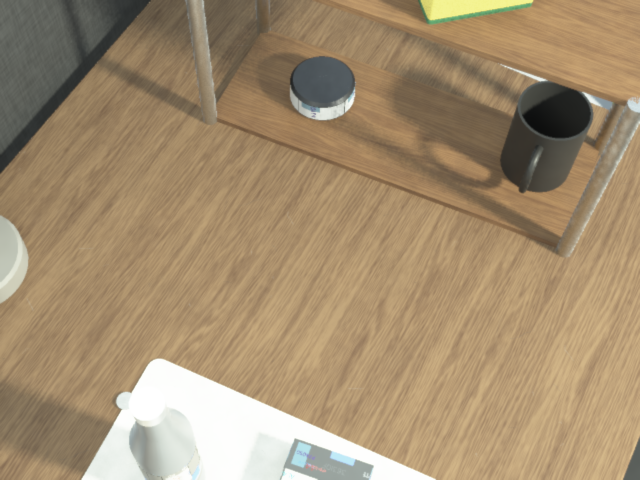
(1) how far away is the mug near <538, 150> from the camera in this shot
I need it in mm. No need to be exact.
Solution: 1093 millimeters
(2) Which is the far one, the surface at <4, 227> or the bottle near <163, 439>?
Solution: the surface at <4, 227>
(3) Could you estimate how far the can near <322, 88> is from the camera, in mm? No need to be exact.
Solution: 1209 millimeters
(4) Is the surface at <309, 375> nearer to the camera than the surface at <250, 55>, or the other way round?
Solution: the surface at <309, 375>
